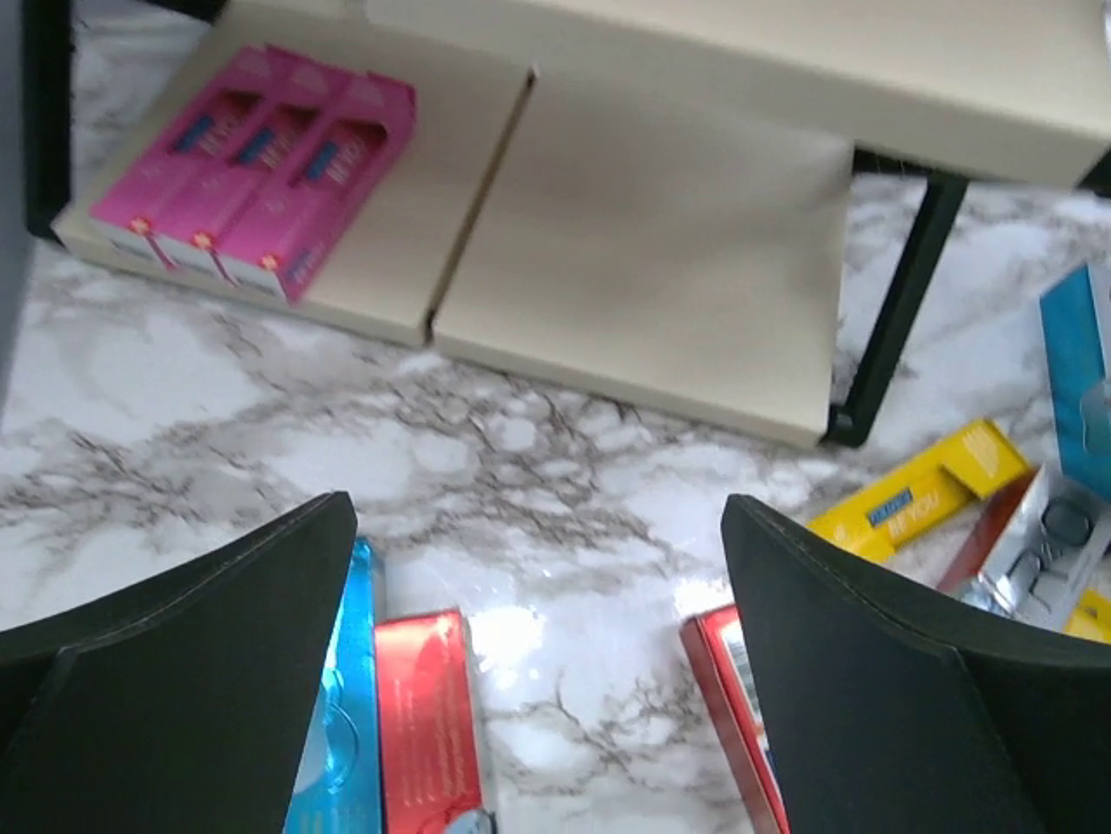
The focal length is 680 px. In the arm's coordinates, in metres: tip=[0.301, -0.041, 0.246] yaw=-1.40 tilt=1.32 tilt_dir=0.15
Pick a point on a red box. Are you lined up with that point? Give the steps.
Red box: at (426, 713)
Where the gripper would land if it went straight down: (520, 649)
Offset right in the image ≈ -0.040 m
Offset up in the image ≈ -0.034 m
Image right, in the arm's axes = (cos(yaw), sin(yaw)) = (cos(-1.40), sin(-1.40)) = (0.170, -0.985)
Image up, in the arm's axes = (-sin(yaw), cos(yaw)) = (0.985, 0.170)
Move = offset right · image right + offset up · image up = -0.040 · (0.170, -0.985) + (-0.034) · (0.985, 0.170) = (-0.040, 0.034) m
Target = tip + move = (0.301, -0.041) + (-0.040, 0.034) = (0.261, -0.007) m
Length of the move = √((-0.040)² + 0.034²) = 0.052 m
Lined up (within 0.02 m)? 0.052 ≥ 0.02, so no
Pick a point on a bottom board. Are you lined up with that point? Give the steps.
Bottom board: at (643, 280)
Where the gripper would land if it went straight down: (520, 649)
Offset right in the image ≈ 0.069 m
Offset up in the image ≈ 0.208 m
Image right, in the arm's axes = (cos(yaw), sin(yaw)) = (cos(-1.40), sin(-1.40)) = (0.170, -0.985)
Image up, in the arm's axes = (-sin(yaw), cos(yaw)) = (0.985, 0.170)
Move = offset right · image right + offset up · image up = 0.069 · (0.170, -0.985) + 0.208 · (0.985, 0.170) = (0.217, -0.033) m
Target = tip + move = (0.301, -0.041) + (0.217, -0.033) = (0.518, -0.074) m
Length of the move = √(0.217² + (-0.033)²) = 0.219 m
Lined up (within 0.02 m)? 0.219 ≥ 0.02, so no
